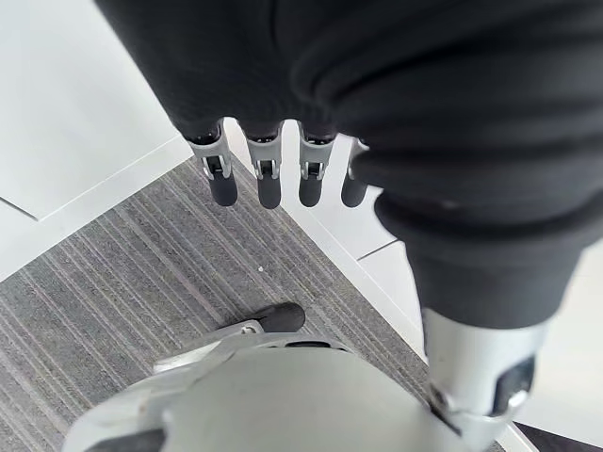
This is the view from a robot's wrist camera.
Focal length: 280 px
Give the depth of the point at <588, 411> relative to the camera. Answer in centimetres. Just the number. 32.8
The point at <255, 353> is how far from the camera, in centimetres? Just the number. 6.7
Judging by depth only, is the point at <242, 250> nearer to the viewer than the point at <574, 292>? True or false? False
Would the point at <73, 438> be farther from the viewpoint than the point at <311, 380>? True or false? True
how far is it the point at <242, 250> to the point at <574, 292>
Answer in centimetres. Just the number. 53.8
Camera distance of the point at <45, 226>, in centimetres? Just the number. 49.2
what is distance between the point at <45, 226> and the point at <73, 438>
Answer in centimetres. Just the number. 56.6
